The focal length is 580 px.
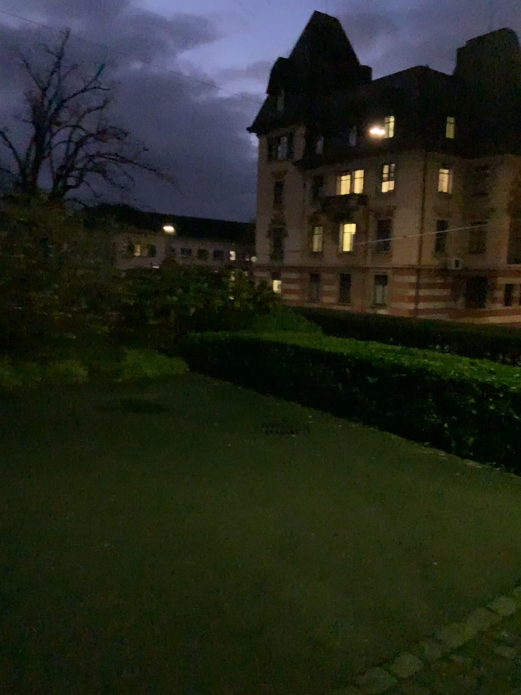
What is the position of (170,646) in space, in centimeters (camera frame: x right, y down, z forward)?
(-37, 128, 243)

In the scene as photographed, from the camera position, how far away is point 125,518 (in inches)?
144

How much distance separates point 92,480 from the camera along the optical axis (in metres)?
4.30

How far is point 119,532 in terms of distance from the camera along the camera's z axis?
3461 mm

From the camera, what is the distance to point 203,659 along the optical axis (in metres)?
2.35

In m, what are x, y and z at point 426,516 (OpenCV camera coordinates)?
(1.13, 1.19, 3.91)

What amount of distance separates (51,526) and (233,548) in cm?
112

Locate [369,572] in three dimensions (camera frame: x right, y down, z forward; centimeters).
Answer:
(59, 125, 311)

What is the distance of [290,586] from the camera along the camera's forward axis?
2.94 metres

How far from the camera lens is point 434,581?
305 cm

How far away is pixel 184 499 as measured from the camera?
4027 mm

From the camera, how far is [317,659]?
2.39m

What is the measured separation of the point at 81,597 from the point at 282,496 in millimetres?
1741

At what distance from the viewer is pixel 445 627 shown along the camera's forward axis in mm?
2641

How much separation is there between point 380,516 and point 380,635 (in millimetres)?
1363
